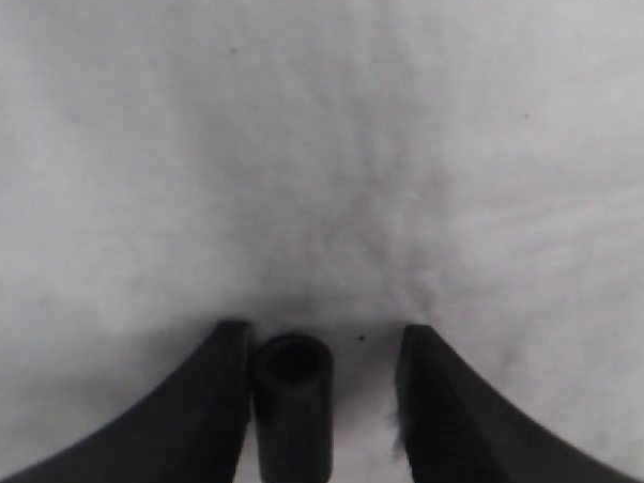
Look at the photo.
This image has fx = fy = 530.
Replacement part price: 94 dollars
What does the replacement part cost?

The replacement part costs 94 dollars.

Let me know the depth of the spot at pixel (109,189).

About 99 mm.

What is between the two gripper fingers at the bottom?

It is a dark, cylindrical piece with a round end.

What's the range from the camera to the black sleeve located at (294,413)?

About 111 mm.

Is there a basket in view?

No, there is no basket in view.

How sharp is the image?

Soft and blurry

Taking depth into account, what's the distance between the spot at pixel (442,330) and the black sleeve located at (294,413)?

About 42 mm.

